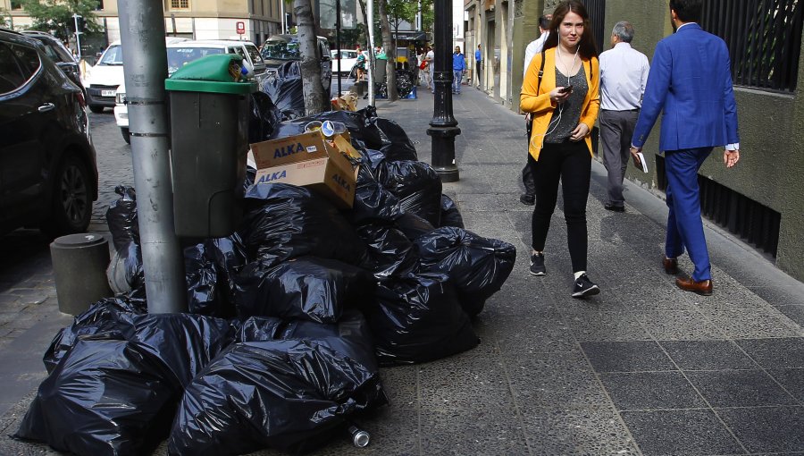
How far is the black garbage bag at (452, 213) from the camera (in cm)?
635.5
